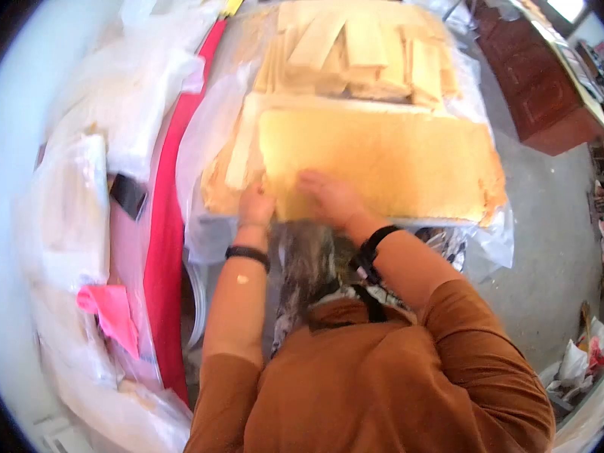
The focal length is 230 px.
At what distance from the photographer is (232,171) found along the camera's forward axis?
533mm

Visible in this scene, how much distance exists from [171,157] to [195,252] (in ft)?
0.75

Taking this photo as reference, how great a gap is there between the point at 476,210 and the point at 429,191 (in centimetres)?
15.8

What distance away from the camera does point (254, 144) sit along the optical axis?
21.04 inches

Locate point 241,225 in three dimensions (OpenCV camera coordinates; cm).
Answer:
(-11.1, -0.2, 41.5)

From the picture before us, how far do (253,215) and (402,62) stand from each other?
565 mm

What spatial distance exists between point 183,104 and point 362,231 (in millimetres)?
542

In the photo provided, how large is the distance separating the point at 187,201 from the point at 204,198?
0.13 m

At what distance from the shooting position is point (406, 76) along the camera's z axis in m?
0.46

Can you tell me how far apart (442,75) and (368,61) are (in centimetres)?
27.6

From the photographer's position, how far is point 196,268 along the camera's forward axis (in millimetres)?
660

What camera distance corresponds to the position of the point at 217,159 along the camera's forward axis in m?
0.55

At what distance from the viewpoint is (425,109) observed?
0.51 meters

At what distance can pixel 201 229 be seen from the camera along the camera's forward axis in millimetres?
517

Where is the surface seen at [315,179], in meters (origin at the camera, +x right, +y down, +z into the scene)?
(0.028, -0.095, 0.464)

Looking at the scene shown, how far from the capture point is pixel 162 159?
45.3 centimetres

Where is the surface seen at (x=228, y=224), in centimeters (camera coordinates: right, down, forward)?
(-18.4, -0.5, 55.9)

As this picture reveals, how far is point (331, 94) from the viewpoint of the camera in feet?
1.77
